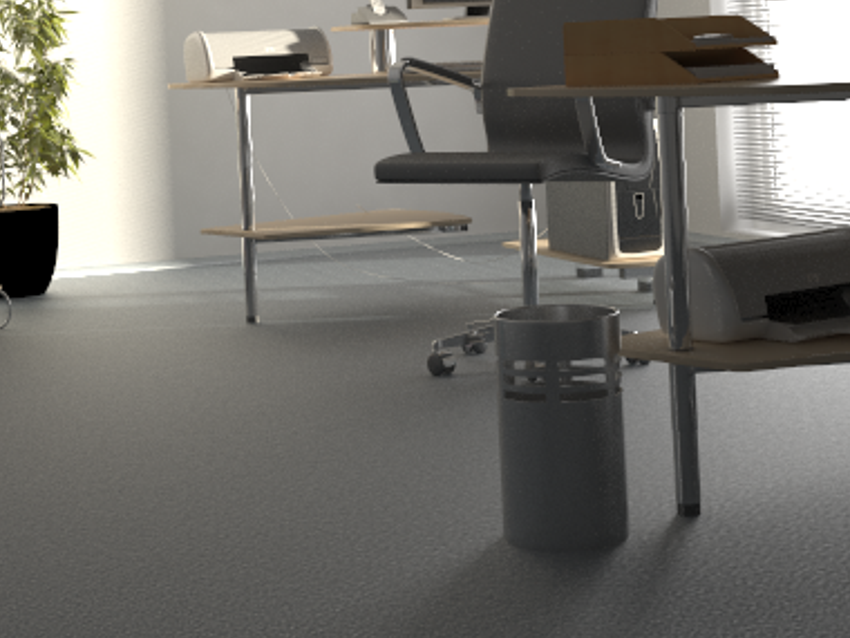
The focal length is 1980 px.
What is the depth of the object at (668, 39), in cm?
355.6
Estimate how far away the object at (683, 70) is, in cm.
355.6
